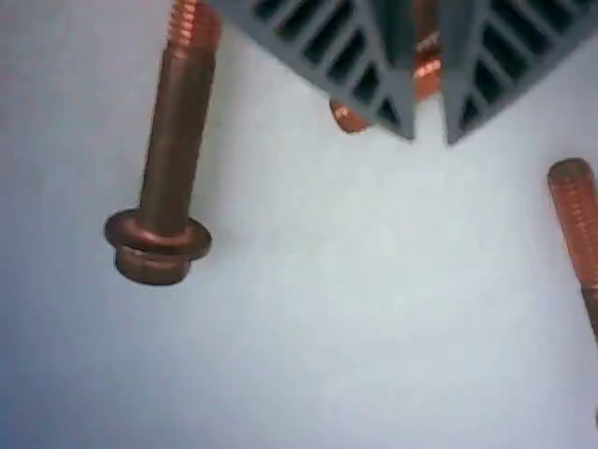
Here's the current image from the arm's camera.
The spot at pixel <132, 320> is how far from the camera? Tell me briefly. Somewhere near 16.6 centimeters.
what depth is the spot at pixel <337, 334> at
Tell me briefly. Somewhere near 15.6 centimeters.
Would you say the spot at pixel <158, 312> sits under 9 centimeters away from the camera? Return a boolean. False
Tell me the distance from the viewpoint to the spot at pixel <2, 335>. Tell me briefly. The camera is 17.0 centimeters from the spot at pixel <2, 335>.
